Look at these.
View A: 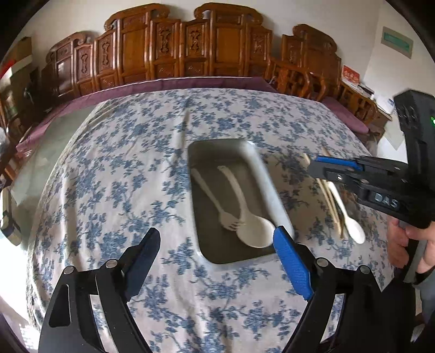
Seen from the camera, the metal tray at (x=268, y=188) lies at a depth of 24.9 cm.
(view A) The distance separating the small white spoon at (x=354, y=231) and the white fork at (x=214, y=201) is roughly 26.9 cm.
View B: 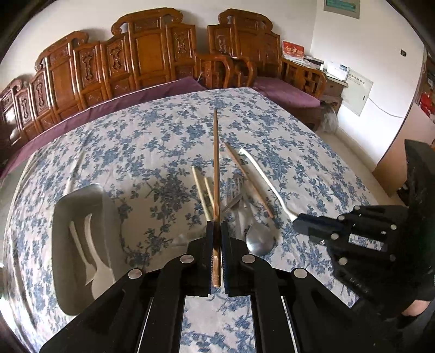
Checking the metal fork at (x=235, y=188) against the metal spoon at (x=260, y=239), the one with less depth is the metal spoon.
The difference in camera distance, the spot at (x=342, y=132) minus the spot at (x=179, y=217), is 109.5 cm.
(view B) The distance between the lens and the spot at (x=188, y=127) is 42.0 cm.
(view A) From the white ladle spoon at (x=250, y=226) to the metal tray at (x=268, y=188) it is 6.6 cm.
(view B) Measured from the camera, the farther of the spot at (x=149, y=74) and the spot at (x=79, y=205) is the spot at (x=149, y=74).
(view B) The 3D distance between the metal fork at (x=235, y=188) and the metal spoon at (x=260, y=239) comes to 10.5 cm.
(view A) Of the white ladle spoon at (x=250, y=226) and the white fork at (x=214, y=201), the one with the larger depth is the white fork.
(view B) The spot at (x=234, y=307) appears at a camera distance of 17.7 cm.
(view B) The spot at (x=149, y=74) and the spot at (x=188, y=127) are 89.2 cm apart.
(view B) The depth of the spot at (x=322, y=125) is 135.2 cm.
